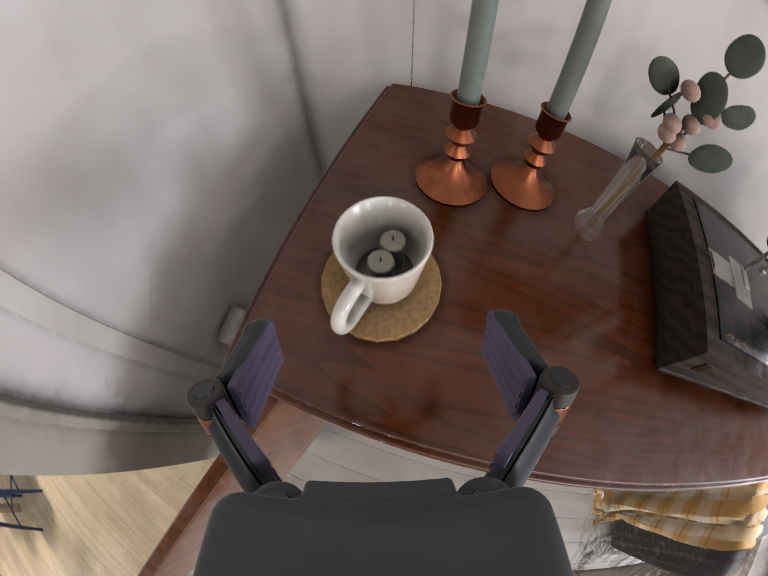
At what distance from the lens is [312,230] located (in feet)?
0.99

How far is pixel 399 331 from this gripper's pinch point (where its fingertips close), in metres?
0.12

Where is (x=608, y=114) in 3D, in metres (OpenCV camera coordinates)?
(0.371, -0.287, 0.337)

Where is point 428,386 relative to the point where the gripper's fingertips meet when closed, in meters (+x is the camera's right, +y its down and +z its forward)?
(0.038, 0.060, 0.104)

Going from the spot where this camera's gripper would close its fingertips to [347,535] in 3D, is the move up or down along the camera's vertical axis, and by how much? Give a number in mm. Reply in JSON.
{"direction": "down", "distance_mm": 20}

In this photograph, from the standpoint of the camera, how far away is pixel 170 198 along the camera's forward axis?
0.34 metres

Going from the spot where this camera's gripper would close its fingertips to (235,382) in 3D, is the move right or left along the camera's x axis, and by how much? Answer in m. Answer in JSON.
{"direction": "left", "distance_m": 0.050}

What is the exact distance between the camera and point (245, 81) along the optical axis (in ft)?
1.22

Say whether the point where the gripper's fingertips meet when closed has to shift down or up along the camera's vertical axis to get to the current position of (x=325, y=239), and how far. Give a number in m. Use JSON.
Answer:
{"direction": "up", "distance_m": 0.071}

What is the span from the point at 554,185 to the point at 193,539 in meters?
0.64

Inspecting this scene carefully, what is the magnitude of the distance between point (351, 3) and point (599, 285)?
54.0 centimetres

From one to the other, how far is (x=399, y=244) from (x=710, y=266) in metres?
0.36

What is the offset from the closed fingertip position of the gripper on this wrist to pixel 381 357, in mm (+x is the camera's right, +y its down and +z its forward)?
(-1, 36, 114)

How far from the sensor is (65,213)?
7.17 inches

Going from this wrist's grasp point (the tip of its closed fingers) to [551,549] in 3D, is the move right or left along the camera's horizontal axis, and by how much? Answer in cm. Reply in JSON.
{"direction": "right", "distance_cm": 3.0}

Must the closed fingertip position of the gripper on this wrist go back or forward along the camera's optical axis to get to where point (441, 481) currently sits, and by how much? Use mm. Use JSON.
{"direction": "back", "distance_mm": 82}

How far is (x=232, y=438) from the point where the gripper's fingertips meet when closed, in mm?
79

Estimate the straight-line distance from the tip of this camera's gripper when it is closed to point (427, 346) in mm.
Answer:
126

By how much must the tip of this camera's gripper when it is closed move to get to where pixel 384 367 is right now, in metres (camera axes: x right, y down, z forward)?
(0.002, 0.044, 0.111)

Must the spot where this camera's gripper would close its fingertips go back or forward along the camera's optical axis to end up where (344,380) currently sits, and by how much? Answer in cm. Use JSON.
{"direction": "forward", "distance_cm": 10.7}
